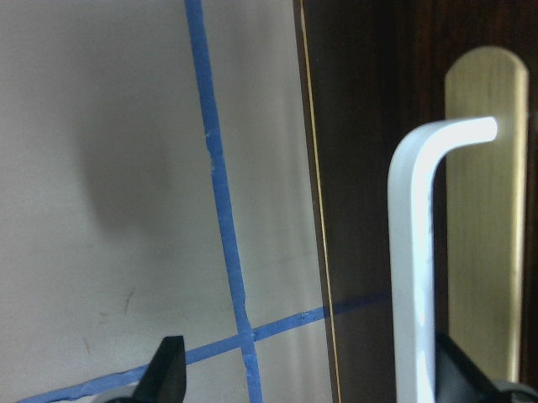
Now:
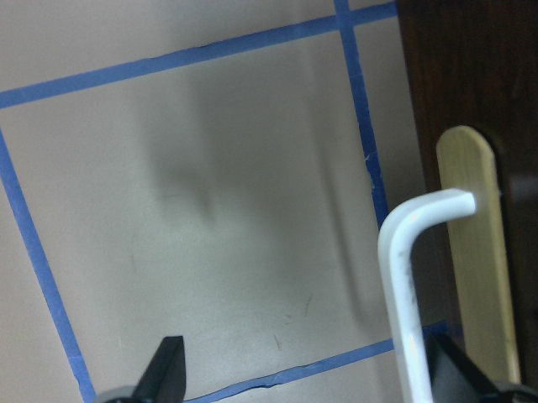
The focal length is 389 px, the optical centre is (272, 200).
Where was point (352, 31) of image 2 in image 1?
out of view
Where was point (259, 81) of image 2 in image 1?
[75, 23]
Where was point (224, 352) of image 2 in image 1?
[15, 358]
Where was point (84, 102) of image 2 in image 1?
out of view
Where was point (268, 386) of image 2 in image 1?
[73, 399]
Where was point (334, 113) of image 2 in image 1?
[170, 77]
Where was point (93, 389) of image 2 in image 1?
out of view
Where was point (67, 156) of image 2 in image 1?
out of view
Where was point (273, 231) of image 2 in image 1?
[87, 210]
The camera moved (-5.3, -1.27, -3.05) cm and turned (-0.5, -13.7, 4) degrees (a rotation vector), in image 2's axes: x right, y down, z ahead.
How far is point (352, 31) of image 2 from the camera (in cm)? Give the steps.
Match in image 1: out of view, so can't triangulate
Depth by eye ≈ 26.6 cm
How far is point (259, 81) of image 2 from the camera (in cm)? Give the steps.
Match in image 1: (75, 23)
Lens distortion: small
Corrected for the turn = (75, 23) rotated by (0.5, 13.7, -4) degrees = (170, 44)
Shift in x = 170 - 259 = -89 px
Pixels from centre = 170 - 272 = -102 px
Depth = (focal length · move right - pixels from centre · move ahead) / shift = (389 · (-5.3) - (-102) · (-3.05)) / (-89) = (-2061.7 - 311.1) / (-89) = -2372.8 / (-89) = 26.7 cm
